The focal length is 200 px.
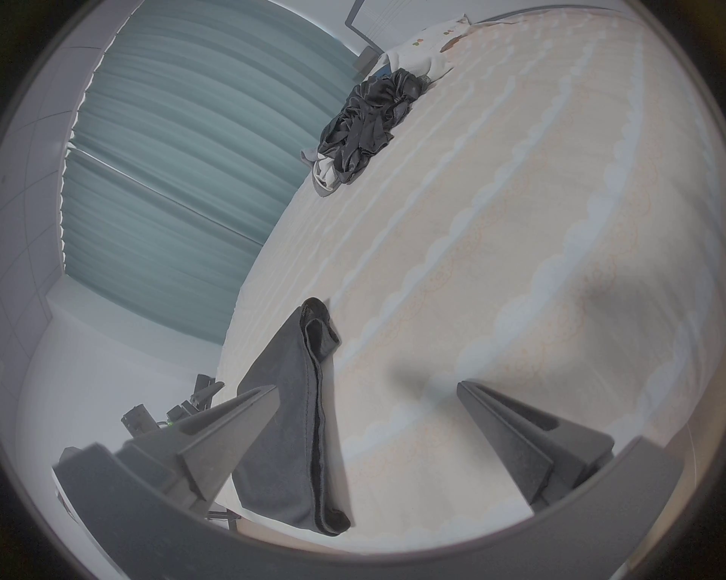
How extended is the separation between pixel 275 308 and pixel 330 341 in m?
0.267

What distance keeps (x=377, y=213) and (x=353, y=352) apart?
0.539 feet

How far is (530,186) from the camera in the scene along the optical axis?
0.096 meters

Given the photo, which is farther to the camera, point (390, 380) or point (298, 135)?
point (298, 135)

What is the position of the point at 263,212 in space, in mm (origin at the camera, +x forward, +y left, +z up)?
(1466, 825, 655)

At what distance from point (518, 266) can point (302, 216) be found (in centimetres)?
61.8

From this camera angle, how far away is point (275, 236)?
3.114 feet

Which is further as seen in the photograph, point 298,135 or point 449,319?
point 298,135

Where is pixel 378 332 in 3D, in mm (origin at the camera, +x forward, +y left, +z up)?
(156, -13, -34)

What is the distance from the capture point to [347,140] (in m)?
0.333

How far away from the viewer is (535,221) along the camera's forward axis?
90 mm

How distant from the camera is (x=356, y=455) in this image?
0.119 metres

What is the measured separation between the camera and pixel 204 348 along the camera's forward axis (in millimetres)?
2010

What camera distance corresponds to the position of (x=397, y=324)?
0.473 ft

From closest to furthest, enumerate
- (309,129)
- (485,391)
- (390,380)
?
(485,391) < (390,380) < (309,129)

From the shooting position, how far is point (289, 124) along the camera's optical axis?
110.6 centimetres

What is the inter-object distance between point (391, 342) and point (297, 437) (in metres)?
0.131

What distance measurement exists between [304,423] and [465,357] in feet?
0.502

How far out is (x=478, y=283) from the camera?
4.24 inches

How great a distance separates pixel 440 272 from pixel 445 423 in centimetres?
9.6

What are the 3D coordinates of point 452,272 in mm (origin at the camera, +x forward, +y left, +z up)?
(125, -61, 12)

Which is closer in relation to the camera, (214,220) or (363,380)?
(363,380)

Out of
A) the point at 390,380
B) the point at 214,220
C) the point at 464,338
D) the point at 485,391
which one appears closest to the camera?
the point at 485,391
